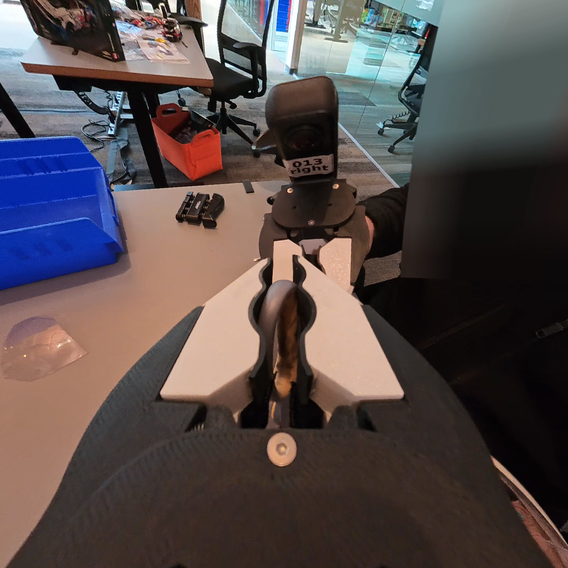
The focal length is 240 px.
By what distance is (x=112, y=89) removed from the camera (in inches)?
44.37

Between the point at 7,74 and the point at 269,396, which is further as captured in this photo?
the point at 7,74

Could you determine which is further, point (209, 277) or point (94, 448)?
point (209, 277)

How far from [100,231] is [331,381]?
38.2cm

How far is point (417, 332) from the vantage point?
310mm

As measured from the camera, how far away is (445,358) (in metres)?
0.281

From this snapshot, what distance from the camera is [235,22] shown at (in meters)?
1.712

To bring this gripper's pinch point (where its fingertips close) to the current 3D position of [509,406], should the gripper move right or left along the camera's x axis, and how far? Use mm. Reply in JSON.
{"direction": "right", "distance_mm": 222}

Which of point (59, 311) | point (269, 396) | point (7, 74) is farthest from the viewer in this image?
point (7, 74)

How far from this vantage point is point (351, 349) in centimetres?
7.6

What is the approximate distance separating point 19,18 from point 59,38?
3.700 meters

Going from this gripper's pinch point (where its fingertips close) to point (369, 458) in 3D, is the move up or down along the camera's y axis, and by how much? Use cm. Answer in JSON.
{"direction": "down", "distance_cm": 5.0}

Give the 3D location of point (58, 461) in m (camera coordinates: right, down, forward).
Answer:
(-0.232, 0.182, 0.245)

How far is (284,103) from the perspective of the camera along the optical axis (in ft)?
0.464

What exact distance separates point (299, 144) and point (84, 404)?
35.5 cm

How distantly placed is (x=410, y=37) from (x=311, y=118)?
395.6 cm

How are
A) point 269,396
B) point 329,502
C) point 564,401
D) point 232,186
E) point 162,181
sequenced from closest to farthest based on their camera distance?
point 329,502 → point 269,396 → point 564,401 → point 232,186 → point 162,181

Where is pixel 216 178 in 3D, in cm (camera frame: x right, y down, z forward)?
(-51.4, -79.6, 180.3)

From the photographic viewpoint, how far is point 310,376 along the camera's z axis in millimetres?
69

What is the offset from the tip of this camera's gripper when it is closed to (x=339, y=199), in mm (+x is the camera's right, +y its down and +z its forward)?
(47, -57, 52)

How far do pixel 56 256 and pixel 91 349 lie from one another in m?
0.139

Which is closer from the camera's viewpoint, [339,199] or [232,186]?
[339,199]

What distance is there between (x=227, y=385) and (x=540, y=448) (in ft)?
1.040

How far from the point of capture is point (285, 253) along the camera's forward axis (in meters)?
0.198

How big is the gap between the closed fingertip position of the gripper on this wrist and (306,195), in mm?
90

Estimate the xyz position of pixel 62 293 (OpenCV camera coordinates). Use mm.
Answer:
(-321, 14, 346)

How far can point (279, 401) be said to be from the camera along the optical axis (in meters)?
0.132
